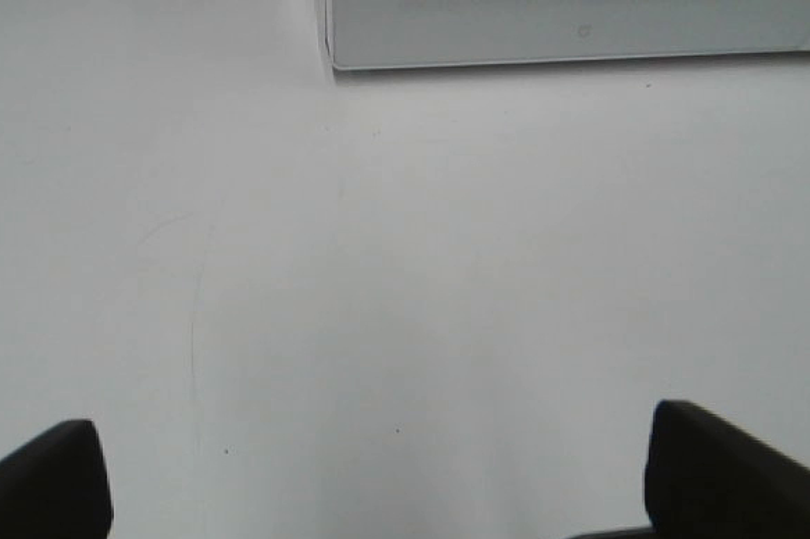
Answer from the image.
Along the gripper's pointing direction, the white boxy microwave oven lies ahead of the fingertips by 15 inches.
